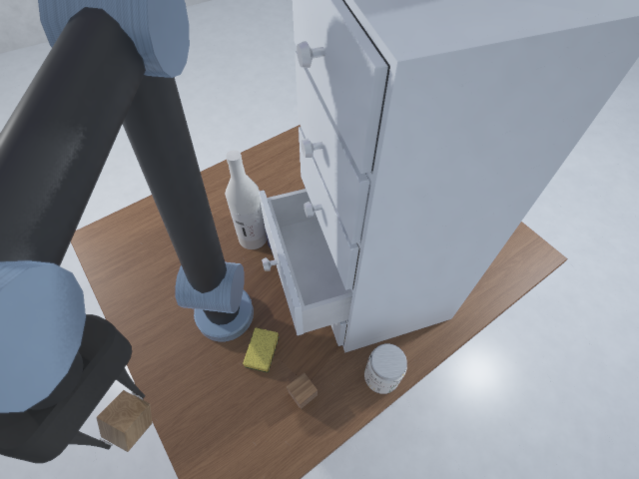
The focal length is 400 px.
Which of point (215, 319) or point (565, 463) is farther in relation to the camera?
point (565, 463)

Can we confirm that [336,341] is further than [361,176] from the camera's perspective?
Yes

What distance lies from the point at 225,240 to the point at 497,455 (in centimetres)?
114.3

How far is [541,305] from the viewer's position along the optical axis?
64.89 inches

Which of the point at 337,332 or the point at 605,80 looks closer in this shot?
the point at 605,80

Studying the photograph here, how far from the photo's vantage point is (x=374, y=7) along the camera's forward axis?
0.359 m

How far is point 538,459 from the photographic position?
52.83 inches

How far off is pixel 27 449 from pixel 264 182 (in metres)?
0.910

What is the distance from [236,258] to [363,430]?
0.792 meters

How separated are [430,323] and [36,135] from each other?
823 mm

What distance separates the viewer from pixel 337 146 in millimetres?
492

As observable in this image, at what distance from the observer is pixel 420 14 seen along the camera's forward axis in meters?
0.353

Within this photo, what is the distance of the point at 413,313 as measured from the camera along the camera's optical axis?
830 millimetres

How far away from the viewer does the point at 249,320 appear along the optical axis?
917mm

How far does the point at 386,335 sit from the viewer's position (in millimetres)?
897

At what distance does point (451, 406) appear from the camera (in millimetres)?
1432

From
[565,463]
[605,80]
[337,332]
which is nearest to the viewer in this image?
[605,80]

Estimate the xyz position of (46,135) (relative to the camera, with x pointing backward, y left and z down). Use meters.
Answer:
(-0.318, 0.215, -0.082)

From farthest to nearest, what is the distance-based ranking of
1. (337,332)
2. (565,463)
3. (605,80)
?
(565,463) → (337,332) → (605,80)

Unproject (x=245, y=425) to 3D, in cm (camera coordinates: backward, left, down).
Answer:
(-82.0, 15.1, 37.8)

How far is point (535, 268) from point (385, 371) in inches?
20.60

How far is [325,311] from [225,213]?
0.523 m

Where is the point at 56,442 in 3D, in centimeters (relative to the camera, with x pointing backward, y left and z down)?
(-37.2, 24.3, 18.7)
